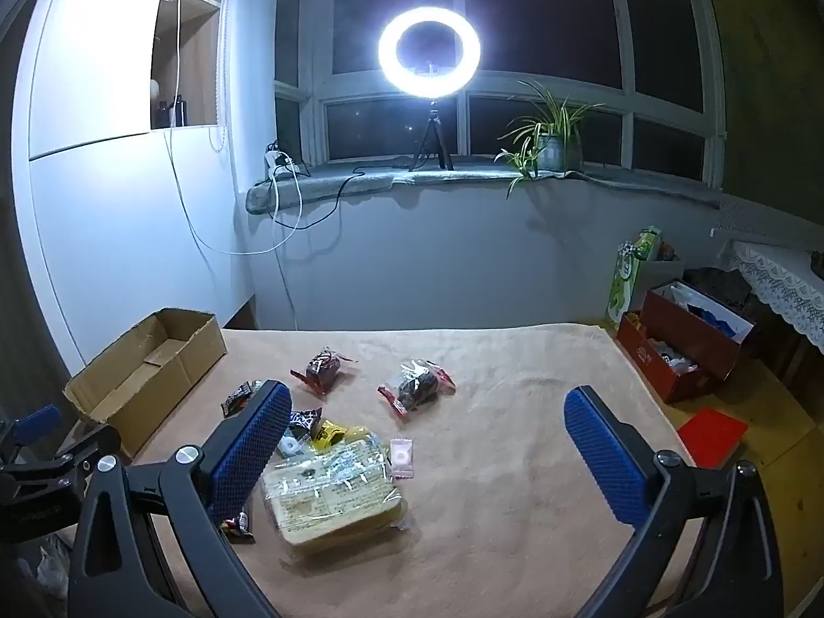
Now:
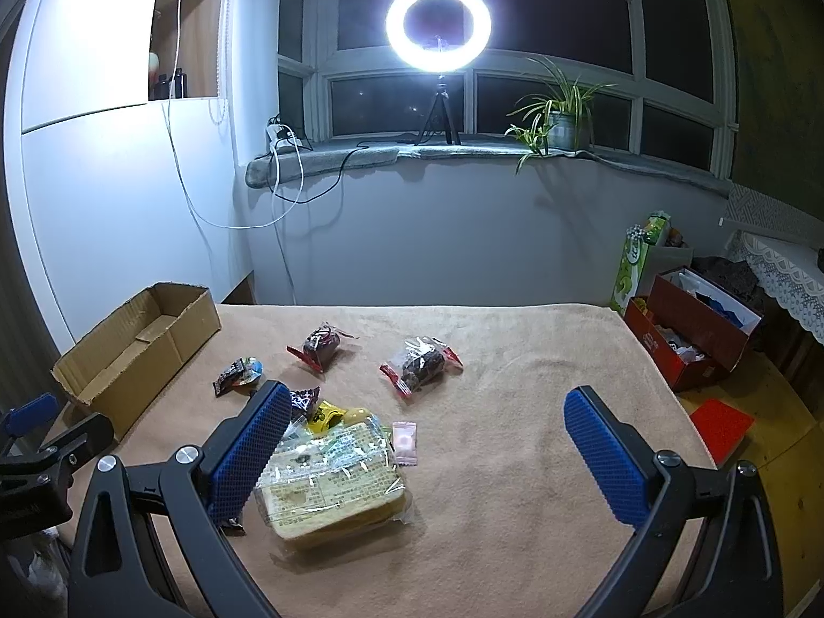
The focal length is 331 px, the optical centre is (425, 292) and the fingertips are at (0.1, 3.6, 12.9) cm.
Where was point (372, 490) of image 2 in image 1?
[372, 499]
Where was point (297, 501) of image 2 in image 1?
[303, 510]
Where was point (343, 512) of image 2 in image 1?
[345, 519]
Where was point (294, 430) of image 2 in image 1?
[299, 447]
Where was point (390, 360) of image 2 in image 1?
[387, 382]
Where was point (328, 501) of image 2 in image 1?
[332, 509]
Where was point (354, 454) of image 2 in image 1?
[354, 468]
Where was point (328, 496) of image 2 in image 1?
[332, 505]
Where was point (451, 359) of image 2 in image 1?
[444, 380]
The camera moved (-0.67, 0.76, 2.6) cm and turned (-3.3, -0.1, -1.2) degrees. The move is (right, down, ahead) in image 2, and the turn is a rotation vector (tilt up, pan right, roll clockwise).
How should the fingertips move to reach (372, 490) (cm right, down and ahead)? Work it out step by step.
Match in image 1: (372, 499)
Lens distortion: too large to triangulate
Depth by eye ≈ 19.8 cm
Right of the camera ≈ -3.6 cm
Down from the camera ≈ 13.7 cm
From the fingertips = (right, down, depth) − fingertips = (-3.6, 13.7, 19.8) − (0.1, 3.6, 12.9) = (-3.7, 10.1, 6.9) cm
If I closed now, would that point be between the fingertips? no
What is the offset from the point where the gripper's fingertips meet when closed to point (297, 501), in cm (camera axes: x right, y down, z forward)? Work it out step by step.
Match in image 1: (303, 510)
Lens distortion: too large to triangulate
Depth by eye ≈ 18.4 cm
Right of the camera ≈ -8.9 cm
Down from the camera ≈ 14.6 cm
From the fingertips = (right, down, depth) − fingertips = (-8.9, 14.6, 18.4) − (0.1, 3.6, 12.9) = (-9.0, 11.0, 5.5) cm
If I closed now, would that point be between the fingertips? no
